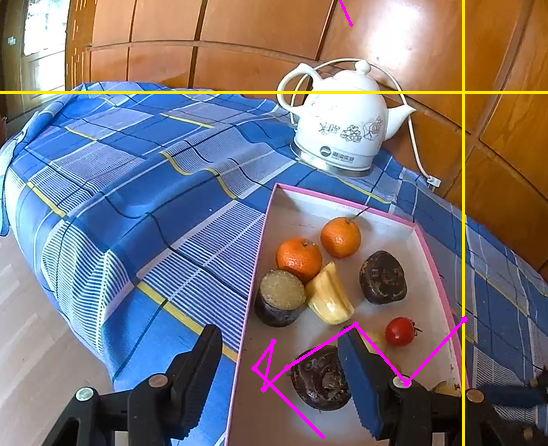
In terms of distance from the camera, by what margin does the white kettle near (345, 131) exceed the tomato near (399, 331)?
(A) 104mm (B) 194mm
B
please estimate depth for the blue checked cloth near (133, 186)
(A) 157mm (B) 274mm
B
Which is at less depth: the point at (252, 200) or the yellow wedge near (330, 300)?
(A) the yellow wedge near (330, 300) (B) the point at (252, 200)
A
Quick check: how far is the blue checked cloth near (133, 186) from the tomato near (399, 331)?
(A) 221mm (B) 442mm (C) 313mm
C
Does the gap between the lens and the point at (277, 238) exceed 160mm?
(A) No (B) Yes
B
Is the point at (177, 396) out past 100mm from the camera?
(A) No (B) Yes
A
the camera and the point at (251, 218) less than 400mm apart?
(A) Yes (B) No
A
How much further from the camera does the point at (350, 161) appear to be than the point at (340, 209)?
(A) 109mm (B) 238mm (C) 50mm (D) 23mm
A
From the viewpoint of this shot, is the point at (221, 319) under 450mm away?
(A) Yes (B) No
A
